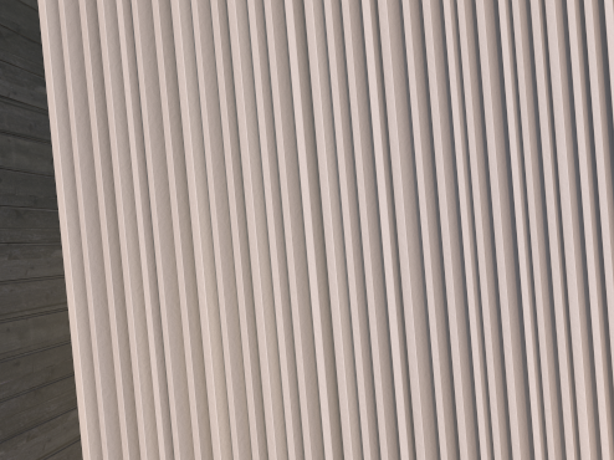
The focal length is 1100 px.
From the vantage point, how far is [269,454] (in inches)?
68.6

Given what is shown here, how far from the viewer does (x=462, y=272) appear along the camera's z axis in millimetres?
1731

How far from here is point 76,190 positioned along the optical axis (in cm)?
180

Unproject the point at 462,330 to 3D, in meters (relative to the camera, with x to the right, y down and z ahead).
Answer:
(0.25, 0.16, 1.72)

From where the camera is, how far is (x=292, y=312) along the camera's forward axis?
174 cm

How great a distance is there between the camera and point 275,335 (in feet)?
5.77

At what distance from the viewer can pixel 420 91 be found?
1.73m

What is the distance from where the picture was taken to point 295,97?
174cm

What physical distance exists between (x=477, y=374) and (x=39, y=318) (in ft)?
8.61

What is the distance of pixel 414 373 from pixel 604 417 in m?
0.30

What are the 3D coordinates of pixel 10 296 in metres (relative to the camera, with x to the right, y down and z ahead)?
(-0.99, 0.23, 3.78)

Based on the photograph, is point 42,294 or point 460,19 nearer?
point 460,19

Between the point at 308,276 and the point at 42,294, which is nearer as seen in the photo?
the point at 308,276

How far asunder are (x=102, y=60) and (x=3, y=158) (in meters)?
2.18

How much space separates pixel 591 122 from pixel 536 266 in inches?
9.6

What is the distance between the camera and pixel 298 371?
1.74 metres

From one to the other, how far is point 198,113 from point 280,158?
0.15m

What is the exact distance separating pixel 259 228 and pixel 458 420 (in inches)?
17.1

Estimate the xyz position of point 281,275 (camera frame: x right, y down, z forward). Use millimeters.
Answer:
(-39, 72, 1743)

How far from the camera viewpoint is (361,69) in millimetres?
1742

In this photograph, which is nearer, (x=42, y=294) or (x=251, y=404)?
(x=251, y=404)
